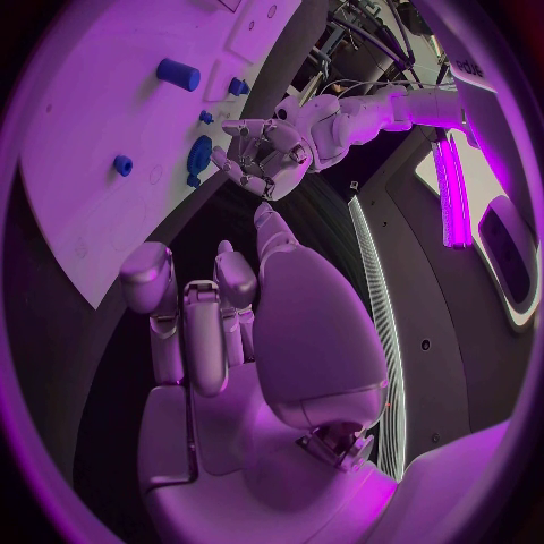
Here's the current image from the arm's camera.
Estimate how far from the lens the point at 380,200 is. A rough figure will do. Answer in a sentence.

It's 7 ft away.

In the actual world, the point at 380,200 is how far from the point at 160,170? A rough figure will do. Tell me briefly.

Close to 9 ft.

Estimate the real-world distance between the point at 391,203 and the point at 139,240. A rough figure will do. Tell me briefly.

About 9 ft, straight-line.

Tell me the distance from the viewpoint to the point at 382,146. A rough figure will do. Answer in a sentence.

I'd say 7 ft.

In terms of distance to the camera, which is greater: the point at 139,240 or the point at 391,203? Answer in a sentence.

It would be the point at 391,203.

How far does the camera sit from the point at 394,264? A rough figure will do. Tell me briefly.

Looks like 5 ft.

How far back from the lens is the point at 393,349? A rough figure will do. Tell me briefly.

Depth: 3 ft.

